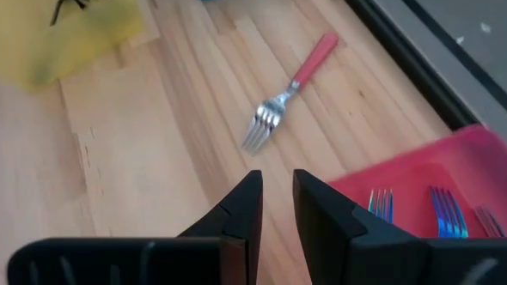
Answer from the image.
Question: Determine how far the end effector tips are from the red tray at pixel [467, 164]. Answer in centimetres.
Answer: 26.0 centimetres, roughly.

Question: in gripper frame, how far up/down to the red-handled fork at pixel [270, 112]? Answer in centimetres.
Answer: Shift 2.9 centimetres down.

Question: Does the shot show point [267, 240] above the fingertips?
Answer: No.

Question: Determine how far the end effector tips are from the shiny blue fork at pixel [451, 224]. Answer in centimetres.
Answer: 23.6 centimetres, roughly.

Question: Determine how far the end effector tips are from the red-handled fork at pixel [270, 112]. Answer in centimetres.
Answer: 19.3 centimetres, roughly.

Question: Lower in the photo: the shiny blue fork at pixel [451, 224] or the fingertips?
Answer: In the photo, the shiny blue fork at pixel [451, 224] appears lower than the fingertips.

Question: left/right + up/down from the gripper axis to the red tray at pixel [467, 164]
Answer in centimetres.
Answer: You'd move 20.0 centimetres right and 7.1 centimetres down.

